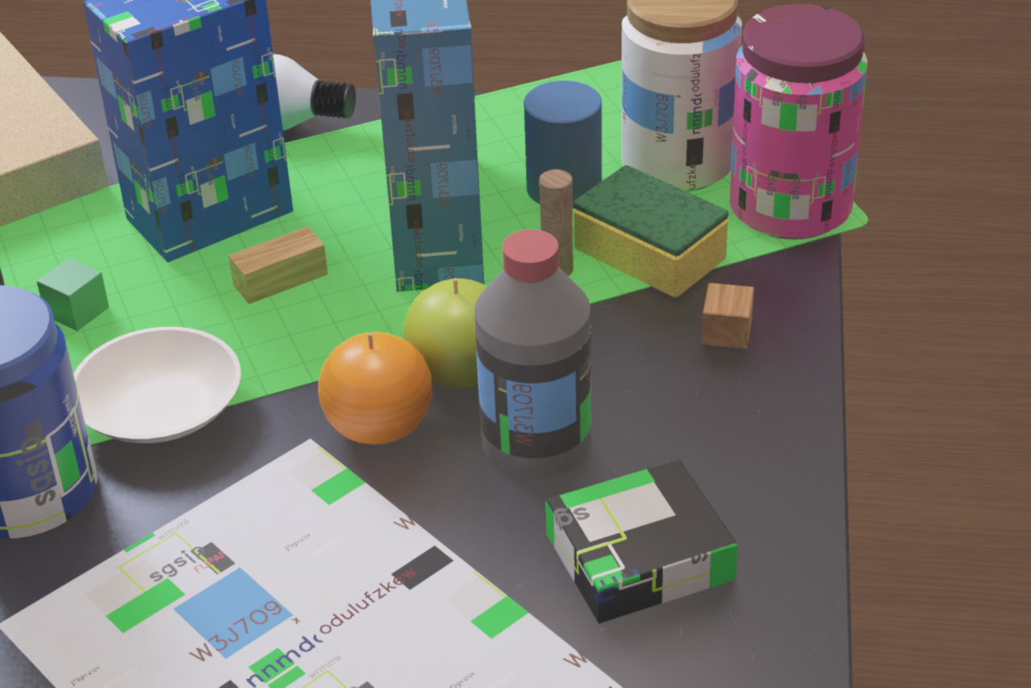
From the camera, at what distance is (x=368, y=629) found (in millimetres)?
997

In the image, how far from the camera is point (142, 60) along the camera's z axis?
1155 millimetres

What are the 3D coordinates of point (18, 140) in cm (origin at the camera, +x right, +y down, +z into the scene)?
(-34.0, -13.9, 129.5)

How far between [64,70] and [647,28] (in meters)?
1.761

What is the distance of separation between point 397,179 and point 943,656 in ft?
3.181

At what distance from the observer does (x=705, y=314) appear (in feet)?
3.781

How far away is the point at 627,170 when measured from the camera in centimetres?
124.6

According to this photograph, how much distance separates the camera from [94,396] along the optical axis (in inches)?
44.56

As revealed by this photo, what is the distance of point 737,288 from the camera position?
3.833ft

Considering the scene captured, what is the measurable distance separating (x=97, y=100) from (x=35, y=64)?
1.482 metres

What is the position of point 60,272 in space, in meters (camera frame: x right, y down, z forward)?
(-0.287, -0.045, 1.196)

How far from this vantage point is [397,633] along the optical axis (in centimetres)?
99.4

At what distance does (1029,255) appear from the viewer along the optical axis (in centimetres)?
238.1

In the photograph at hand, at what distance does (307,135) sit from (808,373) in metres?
0.427

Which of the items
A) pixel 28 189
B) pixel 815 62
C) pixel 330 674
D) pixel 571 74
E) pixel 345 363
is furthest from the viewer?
pixel 571 74

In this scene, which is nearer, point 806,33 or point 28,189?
point 806,33

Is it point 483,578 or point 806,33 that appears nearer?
point 483,578
